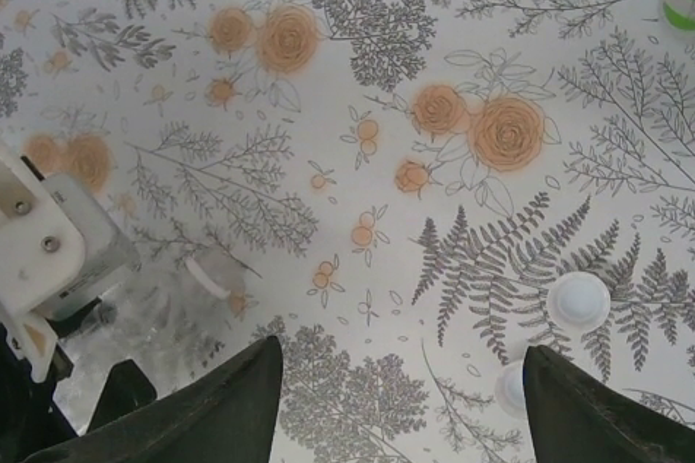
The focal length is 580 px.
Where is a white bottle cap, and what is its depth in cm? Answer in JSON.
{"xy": [578, 297], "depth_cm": 29.1}
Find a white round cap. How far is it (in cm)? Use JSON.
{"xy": [511, 399], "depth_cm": 31.0}
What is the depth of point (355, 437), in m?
0.339
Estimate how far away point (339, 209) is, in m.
0.338
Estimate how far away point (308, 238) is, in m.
0.345
